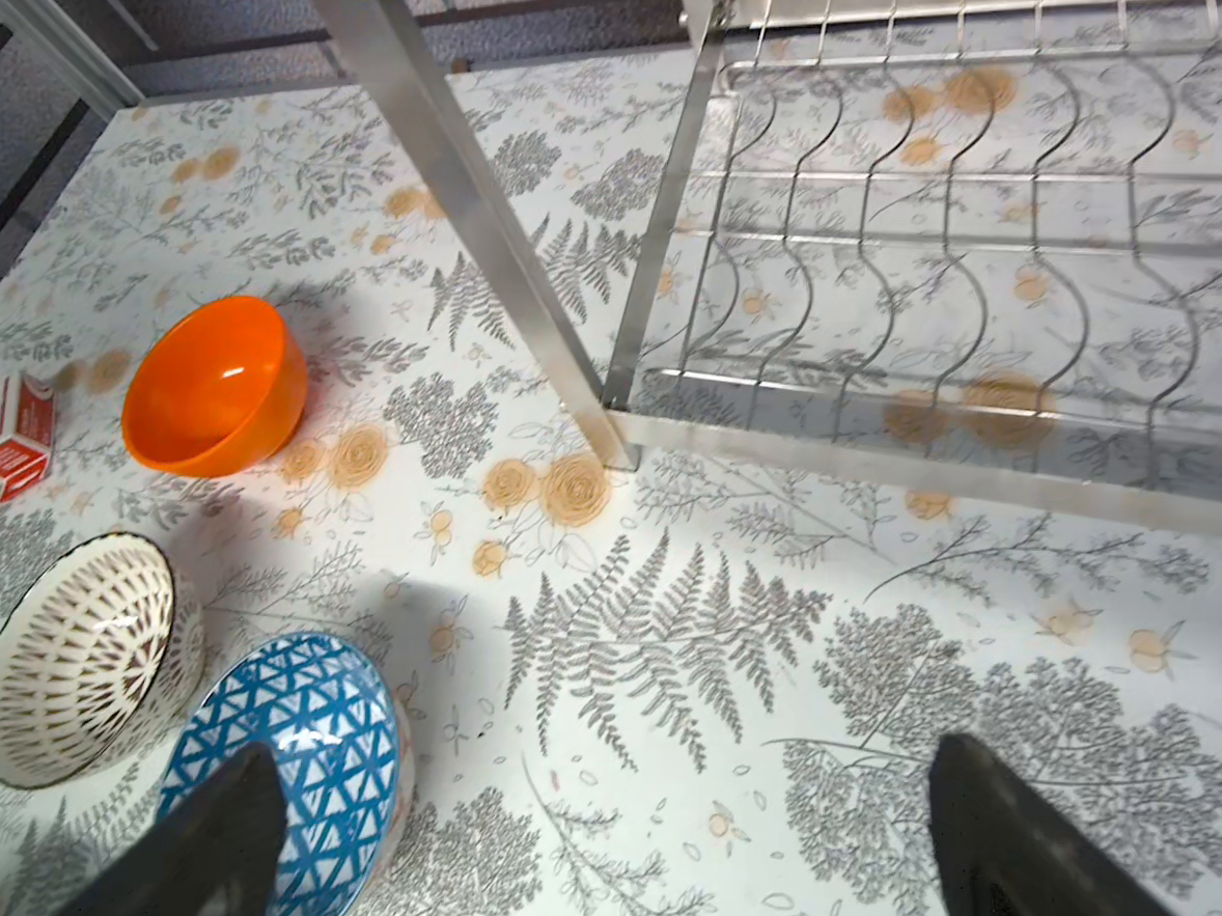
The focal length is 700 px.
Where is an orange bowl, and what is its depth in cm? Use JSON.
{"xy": [214, 404], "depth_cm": 46.2}
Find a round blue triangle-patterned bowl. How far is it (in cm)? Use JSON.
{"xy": [304, 697], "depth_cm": 33.8}
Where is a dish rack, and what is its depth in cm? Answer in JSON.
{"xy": [1113, 226], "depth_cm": 36.1}
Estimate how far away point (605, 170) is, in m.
0.486
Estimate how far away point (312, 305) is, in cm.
50.7
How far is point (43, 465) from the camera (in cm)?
50.4
